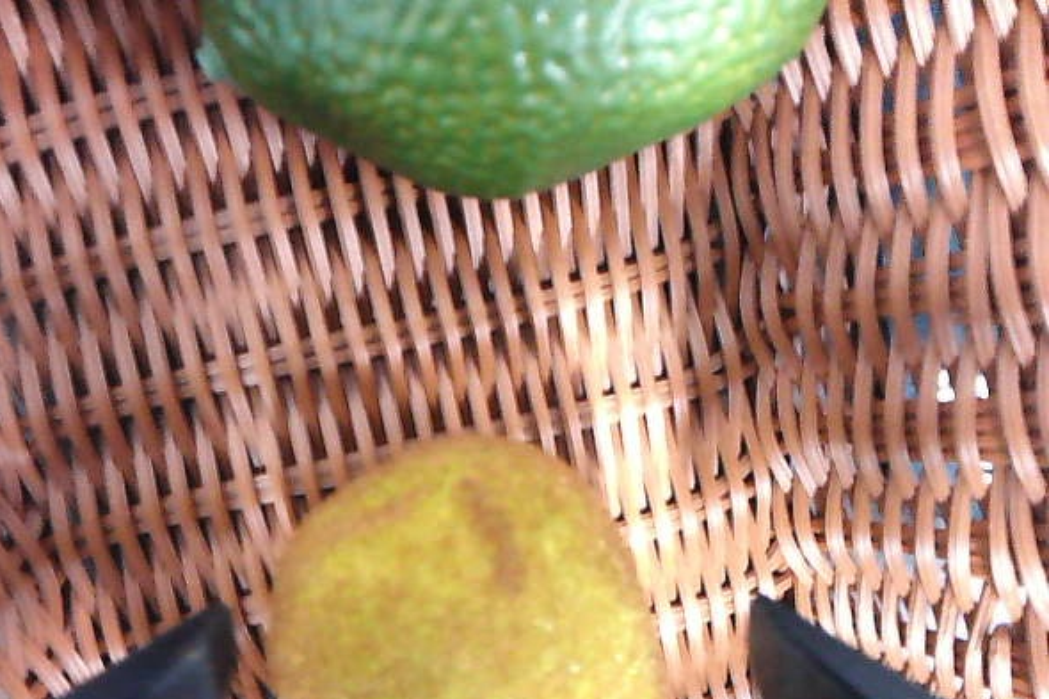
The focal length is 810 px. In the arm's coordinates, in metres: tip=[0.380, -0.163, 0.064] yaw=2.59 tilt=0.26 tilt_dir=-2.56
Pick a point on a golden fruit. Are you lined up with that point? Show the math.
Golden fruit: pixel (466, 653)
Where the gripper would land: (500, 622)
Offset right in the image ≈ -0.007 m
Offset up in the image ≈ 0.004 m
Image right, in the arm's axes = (cos(yaw), sin(yaw)) = (cos(2.59), sin(2.59)) = (-0.852, 0.524)
Image up, in the arm's axes = (-sin(yaw), cos(yaw)) = (-0.524, -0.852)
Move = offset right × image right + offset up × image up = -0.007 × (-0.852, 0.524) + 0.004 × (-0.524, -0.852) = (0.004, -0.007) m
Goal = tip + move = (0.380, -0.163) + (0.004, -0.007) = (0.384, -0.170) m
Length of the move = √(0.004² + (-0.007)²) = 0.008 m
Lined up (within 0.02 m)? 0.008 < 0.02, so yes
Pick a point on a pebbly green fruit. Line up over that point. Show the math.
Pebbly green fruit: pixel (507, 80)
Where the gripper would land: (500, 622)
Offset right in the image ≈ -0.002 m
Offset up in the image ≈ 0.073 m
Image right, in the arm's axes = (cos(yaw), sin(yaw)) = (cos(2.59), sin(2.59)) = (-0.852, 0.524)
Image up, in the arm's axes = (-sin(yaw), cos(yaw)) = (-0.524, -0.852)
Move = offset right × image right + offset up × image up = -0.002 × (-0.852, 0.524) + 0.073 × (-0.524, -0.852) = (-0.037, -0.063) m
Goal = tip + move = (0.380, -0.163) + (-0.037, -0.063) = (0.343, -0.226) m
Length of the move = √((-0.037)² + (-0.063)²) = 0.073 m
Lined up already (within 0.02 m)? 0.073 ≥ 0.02, so no
